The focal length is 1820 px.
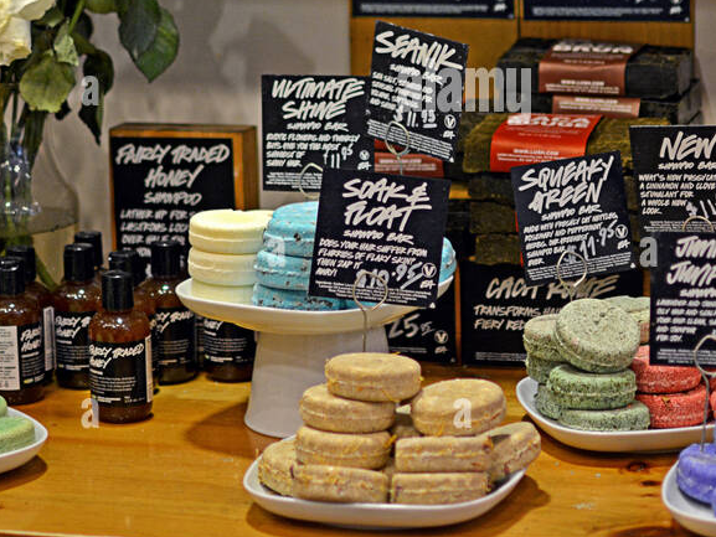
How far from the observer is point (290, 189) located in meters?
2.50

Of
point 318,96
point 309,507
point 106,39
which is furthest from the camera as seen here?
point 106,39

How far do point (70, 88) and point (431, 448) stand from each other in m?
0.87

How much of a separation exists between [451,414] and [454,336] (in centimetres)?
59

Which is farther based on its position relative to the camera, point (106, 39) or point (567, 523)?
point (106, 39)

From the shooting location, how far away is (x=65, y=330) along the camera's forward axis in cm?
261

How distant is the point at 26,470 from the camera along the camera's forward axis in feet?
7.61

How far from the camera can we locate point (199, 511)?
2.16 m

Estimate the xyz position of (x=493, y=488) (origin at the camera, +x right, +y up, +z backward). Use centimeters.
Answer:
(16, -25, -212)

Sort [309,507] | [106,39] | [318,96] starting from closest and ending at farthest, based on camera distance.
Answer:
[309,507] < [318,96] < [106,39]

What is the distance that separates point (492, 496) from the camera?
6.78 ft

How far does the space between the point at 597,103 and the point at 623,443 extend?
0.55 meters

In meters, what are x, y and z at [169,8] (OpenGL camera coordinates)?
(-0.31, 0.42, -2.95)

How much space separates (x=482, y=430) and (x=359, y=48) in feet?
3.07

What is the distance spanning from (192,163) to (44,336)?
1.17 feet

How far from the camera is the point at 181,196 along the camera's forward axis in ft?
9.06

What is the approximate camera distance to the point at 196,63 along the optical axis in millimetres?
2962

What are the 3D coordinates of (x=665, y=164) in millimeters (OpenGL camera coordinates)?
(400, 135, -2348)

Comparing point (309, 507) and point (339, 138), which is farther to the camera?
point (339, 138)

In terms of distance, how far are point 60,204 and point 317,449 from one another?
939 mm

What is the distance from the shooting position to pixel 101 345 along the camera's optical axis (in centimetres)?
246

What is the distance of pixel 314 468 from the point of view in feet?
6.79

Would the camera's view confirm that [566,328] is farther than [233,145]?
No
